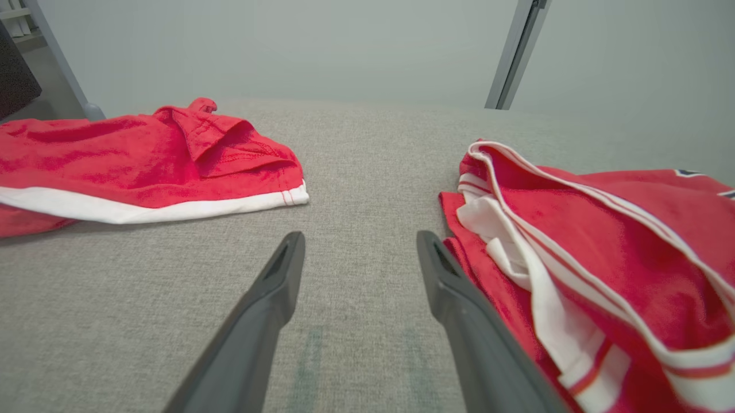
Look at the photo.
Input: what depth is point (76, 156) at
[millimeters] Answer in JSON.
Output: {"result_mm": 192}
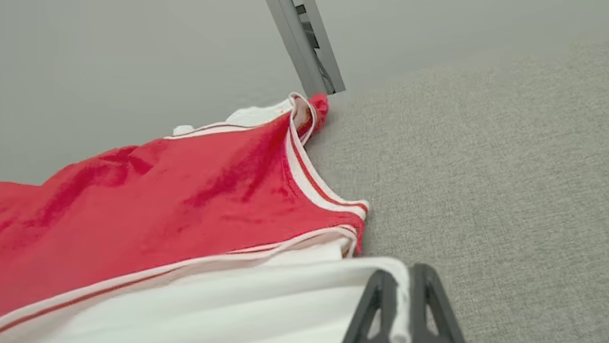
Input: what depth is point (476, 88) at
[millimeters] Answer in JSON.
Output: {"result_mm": 344}
